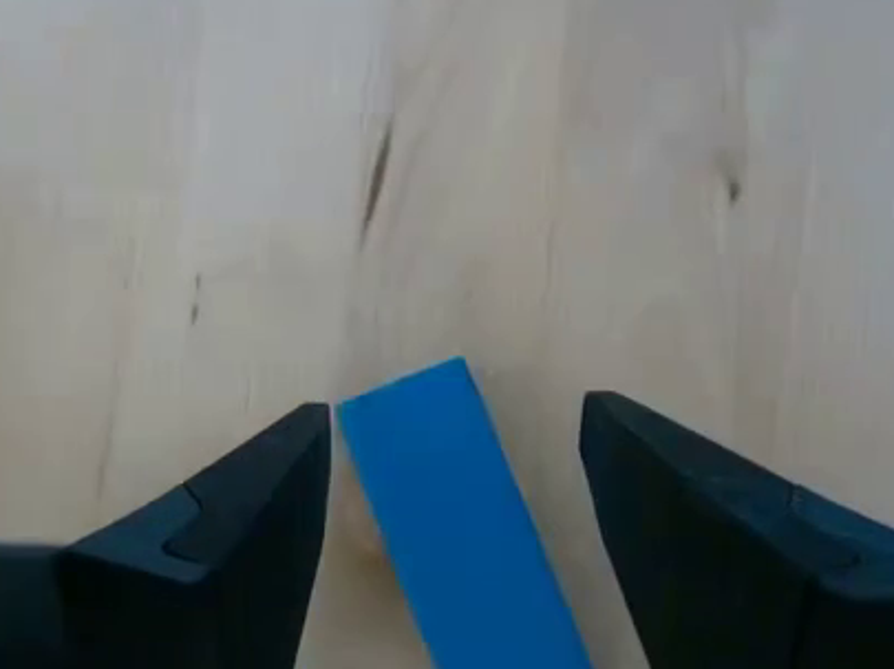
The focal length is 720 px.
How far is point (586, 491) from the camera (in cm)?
16.4
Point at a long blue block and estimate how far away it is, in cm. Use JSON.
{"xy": [427, 451], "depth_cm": 15.0}
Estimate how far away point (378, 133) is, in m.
0.173
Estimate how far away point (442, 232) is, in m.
0.171
